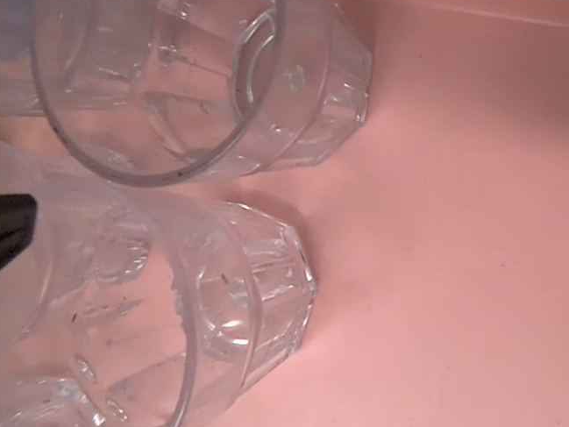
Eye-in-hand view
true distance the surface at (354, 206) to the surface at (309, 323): 5.0 centimetres.
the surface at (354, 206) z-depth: 24.3 centimetres.
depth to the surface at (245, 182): 26.5 centimetres.
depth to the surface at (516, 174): 21.2 centimetres.
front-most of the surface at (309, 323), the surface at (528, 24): The surface at (528, 24).
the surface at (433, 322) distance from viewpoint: 22.8 centimetres.
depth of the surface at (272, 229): 25.3 centimetres.
